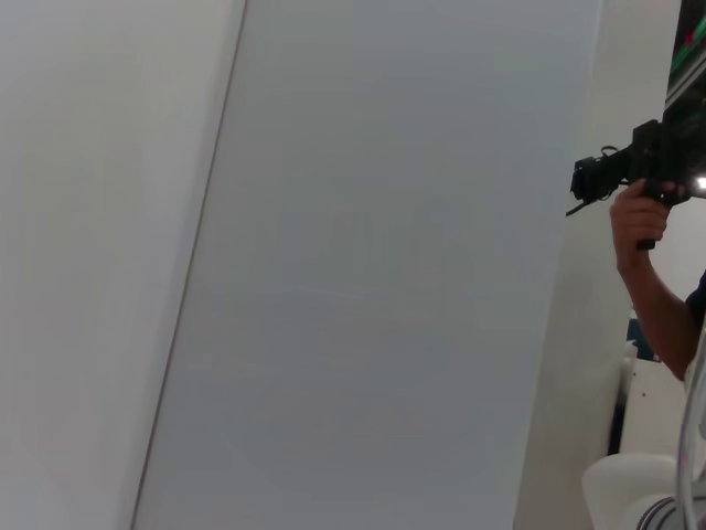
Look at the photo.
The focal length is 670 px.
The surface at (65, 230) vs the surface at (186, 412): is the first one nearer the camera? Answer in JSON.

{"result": true}

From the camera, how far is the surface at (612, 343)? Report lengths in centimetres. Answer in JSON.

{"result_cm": 148.4}

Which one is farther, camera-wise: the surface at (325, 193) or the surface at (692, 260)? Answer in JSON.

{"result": "surface at (692, 260)"}

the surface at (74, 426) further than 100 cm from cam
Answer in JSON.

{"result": false}

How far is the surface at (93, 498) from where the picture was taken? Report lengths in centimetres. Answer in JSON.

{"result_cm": 65.7}

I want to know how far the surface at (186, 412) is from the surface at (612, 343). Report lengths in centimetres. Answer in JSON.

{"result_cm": 105.5}

